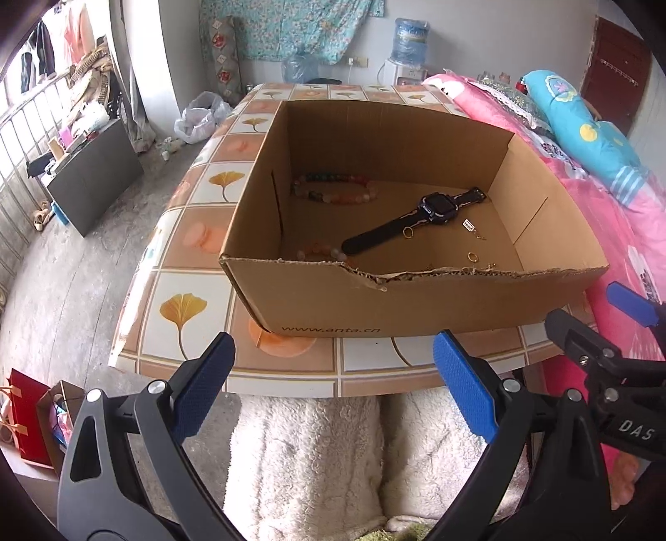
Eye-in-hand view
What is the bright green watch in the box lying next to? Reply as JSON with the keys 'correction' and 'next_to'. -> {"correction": "the watch is black, not bright green", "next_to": "a small gold-coloured ring"}
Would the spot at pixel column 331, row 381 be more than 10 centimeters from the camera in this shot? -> yes
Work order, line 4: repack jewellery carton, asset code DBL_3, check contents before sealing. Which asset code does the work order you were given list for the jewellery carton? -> DBL_3
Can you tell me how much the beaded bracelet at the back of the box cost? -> No, the photo can't show its price.
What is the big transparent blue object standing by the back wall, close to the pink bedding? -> It is a large water bottle, the kind used on a dispenser.
